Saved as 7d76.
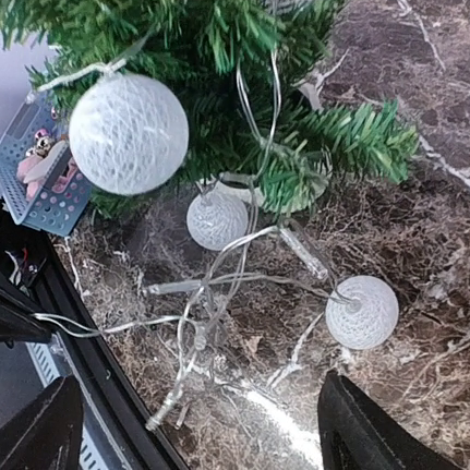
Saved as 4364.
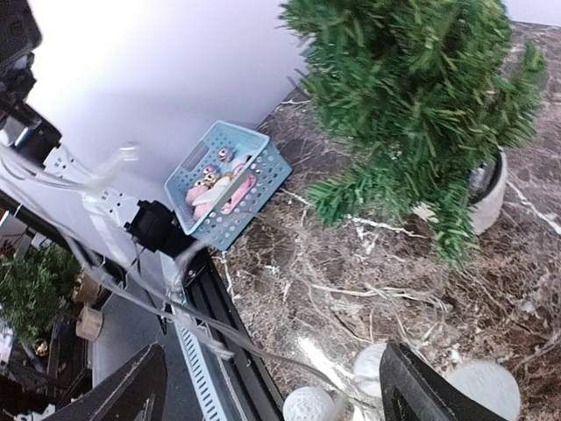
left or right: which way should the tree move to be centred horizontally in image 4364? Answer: left
